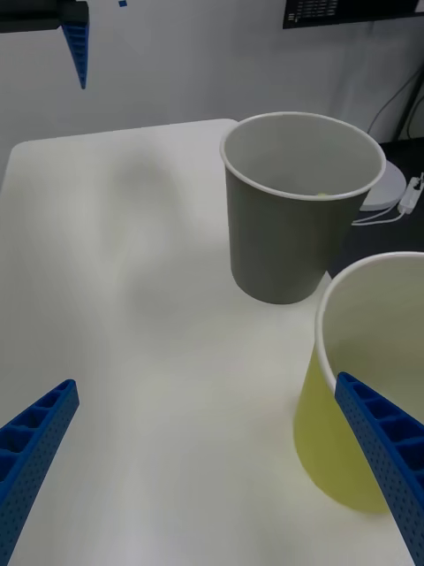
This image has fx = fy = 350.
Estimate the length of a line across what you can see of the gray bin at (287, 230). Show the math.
Real size ≈ 27.5 cm
Opposite edges: (234, 277), (325, 117)
Apparent size = √((325 - 234)² + (277 - 117)²) = 184 px
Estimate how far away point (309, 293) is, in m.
0.57
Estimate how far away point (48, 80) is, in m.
1.50
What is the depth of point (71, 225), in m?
0.69
